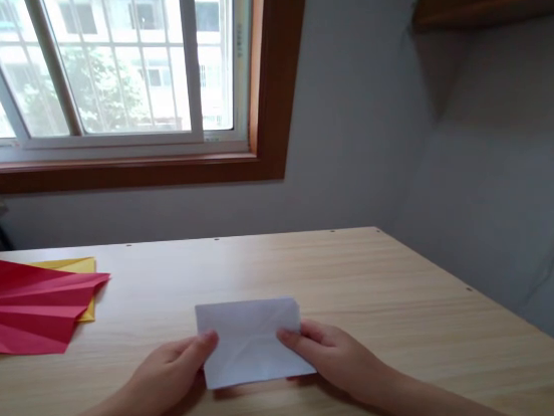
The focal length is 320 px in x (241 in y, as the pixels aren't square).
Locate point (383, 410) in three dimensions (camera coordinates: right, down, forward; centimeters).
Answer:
(9.8, 23.6, 25.8)

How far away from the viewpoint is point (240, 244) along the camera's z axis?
0.62 meters

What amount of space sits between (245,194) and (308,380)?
38.34 inches

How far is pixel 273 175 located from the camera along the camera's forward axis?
120.4 centimetres

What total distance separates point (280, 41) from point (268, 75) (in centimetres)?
10.0

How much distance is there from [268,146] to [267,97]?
0.18 metres

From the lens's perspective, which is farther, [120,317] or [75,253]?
[75,253]

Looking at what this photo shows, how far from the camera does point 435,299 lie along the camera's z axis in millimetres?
473

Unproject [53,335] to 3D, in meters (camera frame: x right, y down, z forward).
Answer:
(-0.273, 0.202, 0.326)

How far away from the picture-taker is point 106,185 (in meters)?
1.06

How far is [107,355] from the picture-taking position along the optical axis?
0.31 metres

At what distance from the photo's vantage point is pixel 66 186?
1.00 m

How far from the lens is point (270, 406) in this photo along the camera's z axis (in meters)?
0.27

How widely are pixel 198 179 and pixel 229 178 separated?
109 millimetres

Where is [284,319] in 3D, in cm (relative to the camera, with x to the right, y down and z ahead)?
(0.9, 14.9, 31.0)

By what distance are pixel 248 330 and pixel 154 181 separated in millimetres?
946

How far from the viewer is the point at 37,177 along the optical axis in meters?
0.94

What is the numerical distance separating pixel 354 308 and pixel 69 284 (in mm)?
418

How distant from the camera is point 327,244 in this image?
640 mm
